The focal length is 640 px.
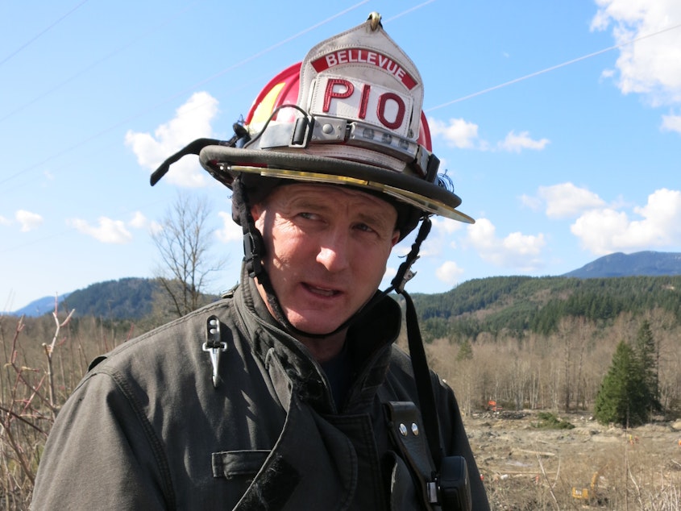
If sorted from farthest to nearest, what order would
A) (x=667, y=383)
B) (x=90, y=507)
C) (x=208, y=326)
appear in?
1. (x=667, y=383)
2. (x=208, y=326)
3. (x=90, y=507)

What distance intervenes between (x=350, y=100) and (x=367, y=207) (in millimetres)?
341

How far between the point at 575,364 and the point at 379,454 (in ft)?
224

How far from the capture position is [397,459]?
6.35ft

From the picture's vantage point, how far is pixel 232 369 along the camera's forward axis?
1.80m

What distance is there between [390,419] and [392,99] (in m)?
1.05

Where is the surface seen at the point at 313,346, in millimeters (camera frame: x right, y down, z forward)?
(-91, 302, 2117)

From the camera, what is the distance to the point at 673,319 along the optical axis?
77375 millimetres

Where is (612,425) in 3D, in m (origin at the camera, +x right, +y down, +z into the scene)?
(19.29, 12.11, 45.12)

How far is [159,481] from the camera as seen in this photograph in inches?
60.6

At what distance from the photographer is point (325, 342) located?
7.04ft

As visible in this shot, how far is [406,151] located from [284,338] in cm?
73

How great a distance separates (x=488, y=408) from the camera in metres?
58.2

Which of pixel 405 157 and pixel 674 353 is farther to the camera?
pixel 674 353

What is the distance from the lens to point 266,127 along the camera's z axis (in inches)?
79.0

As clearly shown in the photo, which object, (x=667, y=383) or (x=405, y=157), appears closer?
(x=405, y=157)

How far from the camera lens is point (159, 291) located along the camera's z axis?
34812 mm

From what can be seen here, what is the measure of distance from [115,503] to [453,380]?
6010cm

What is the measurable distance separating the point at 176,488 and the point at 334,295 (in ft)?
2.37

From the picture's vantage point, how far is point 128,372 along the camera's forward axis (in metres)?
1.65

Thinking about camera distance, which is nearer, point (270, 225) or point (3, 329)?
point (270, 225)

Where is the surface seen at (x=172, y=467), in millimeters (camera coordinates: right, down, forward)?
(-413, 521, 1559)

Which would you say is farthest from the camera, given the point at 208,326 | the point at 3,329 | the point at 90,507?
the point at 3,329
